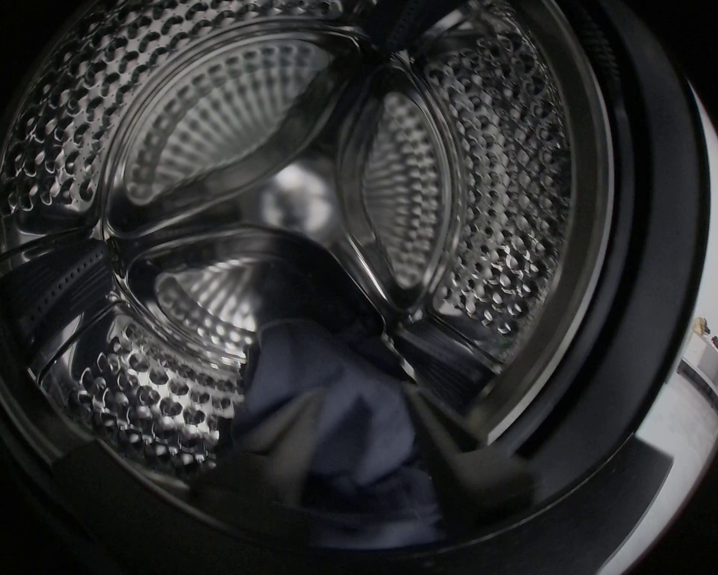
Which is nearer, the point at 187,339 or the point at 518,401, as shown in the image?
the point at 518,401

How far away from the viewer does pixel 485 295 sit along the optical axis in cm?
23.4

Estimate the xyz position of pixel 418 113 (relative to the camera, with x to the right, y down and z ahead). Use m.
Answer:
(0.088, -0.252, 0.216)

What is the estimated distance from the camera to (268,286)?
228mm

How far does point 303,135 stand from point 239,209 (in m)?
0.10

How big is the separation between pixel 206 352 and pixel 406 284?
12.66 inches

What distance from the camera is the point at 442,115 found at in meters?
0.21

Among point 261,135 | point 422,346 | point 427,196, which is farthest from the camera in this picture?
point 427,196

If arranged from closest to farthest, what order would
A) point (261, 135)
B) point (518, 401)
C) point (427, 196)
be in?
point (518, 401) < point (261, 135) < point (427, 196)

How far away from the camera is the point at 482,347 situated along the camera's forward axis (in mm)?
215

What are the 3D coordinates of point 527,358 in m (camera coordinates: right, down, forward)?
(0.121, 0.051, 0.105)

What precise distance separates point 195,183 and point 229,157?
0.150 ft

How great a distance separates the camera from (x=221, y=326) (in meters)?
0.22

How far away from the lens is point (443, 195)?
0.28 metres

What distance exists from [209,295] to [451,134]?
397 mm

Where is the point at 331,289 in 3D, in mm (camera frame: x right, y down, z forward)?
(-35, 3, 253)

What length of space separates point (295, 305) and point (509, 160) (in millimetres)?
329

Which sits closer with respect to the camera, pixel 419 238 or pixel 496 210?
pixel 496 210

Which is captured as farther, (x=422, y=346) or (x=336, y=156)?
(x=422, y=346)

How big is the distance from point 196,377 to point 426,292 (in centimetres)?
35.8

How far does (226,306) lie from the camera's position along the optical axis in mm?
215

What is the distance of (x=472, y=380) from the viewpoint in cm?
16.3

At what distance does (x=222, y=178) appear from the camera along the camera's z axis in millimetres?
157
